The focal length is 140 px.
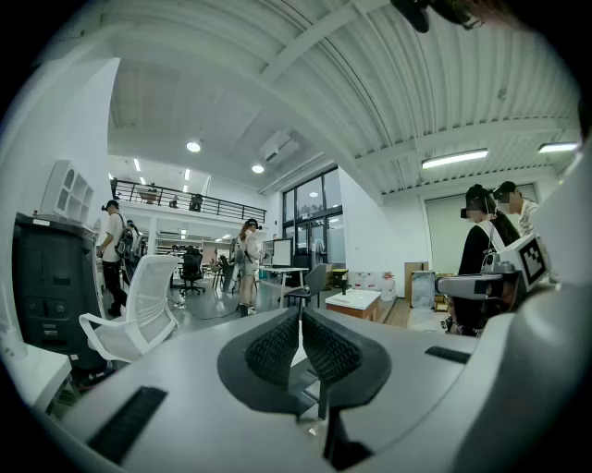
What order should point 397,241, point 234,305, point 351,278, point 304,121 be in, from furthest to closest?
1. point 351,278
2. point 397,241
3. point 234,305
4. point 304,121

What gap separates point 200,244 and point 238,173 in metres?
3.74

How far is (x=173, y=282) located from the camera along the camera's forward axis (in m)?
3.17

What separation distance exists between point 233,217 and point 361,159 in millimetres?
5836

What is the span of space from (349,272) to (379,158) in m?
3.26

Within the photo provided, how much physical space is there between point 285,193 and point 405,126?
6.21 metres

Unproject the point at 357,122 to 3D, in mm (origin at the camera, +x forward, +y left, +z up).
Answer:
(1486, -792, 1593)

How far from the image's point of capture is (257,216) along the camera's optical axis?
23.899 feet

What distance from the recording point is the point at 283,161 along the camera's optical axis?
19.224 feet

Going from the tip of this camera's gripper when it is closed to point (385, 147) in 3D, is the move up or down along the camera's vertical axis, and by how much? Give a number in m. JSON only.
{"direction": "up", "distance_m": 1.630}

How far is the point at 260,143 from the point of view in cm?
464.9

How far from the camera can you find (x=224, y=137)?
159.74 inches

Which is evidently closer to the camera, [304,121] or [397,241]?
[304,121]

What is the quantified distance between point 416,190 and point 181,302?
6033mm

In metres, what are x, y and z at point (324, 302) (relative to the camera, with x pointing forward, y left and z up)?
(2.694, -0.514, -1.288)

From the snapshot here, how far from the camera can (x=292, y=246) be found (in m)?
2.14

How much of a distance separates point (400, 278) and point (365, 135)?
3488mm

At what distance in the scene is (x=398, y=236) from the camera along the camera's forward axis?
3.39 meters

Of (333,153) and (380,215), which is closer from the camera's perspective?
(333,153)

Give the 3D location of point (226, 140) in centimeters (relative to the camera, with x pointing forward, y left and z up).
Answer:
(424.0, 271.3, 369.5)

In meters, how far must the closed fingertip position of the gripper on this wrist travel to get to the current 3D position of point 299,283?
2.69

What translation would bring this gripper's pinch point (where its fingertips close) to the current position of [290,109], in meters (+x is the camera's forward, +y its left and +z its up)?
(1.039, 0.092, 1.418)

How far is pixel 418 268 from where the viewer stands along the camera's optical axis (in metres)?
2.88

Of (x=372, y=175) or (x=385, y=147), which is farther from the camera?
(x=372, y=175)

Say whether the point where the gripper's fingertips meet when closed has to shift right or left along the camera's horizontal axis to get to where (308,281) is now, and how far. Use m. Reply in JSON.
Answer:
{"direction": "right", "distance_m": 0.112}

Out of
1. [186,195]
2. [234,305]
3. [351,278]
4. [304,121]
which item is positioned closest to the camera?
[304,121]

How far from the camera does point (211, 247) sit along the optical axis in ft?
17.55
